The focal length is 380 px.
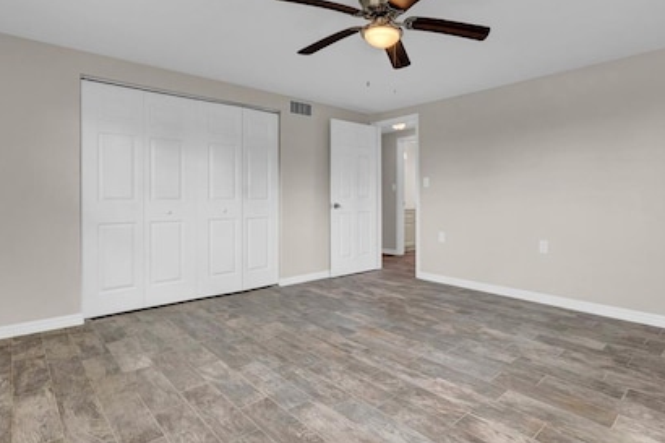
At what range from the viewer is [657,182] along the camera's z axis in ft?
9.24

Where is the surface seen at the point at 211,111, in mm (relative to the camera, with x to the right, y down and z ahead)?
(-1239, -1198, 4210)

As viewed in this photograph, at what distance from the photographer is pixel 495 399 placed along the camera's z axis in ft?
6.61

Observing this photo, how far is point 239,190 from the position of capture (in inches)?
175

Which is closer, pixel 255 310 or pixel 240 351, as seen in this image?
pixel 240 351

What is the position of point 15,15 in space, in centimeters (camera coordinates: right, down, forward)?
(-213, -143, 285)

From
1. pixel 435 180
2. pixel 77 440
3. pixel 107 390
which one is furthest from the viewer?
pixel 435 180

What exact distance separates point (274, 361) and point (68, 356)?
142 centimetres

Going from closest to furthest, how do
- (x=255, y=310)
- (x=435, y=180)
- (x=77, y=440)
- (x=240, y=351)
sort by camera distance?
(x=77, y=440), (x=240, y=351), (x=255, y=310), (x=435, y=180)

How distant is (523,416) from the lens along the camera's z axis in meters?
1.85

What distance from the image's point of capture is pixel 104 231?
372cm

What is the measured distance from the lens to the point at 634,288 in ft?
9.86

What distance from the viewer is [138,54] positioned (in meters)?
3.52

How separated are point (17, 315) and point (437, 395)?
3237mm

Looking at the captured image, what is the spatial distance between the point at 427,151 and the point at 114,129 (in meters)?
3.35

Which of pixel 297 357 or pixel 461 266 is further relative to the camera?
pixel 461 266

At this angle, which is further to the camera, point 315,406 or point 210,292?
point 210,292

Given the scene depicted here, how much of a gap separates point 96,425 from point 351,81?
3377 mm

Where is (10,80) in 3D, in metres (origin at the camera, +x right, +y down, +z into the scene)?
(-2.44, -1.11, 3.26)

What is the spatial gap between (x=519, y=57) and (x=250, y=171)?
306 cm

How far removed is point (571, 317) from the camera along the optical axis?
10.6 ft

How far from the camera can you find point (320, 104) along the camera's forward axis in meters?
4.95

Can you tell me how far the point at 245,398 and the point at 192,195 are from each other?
8.16 ft
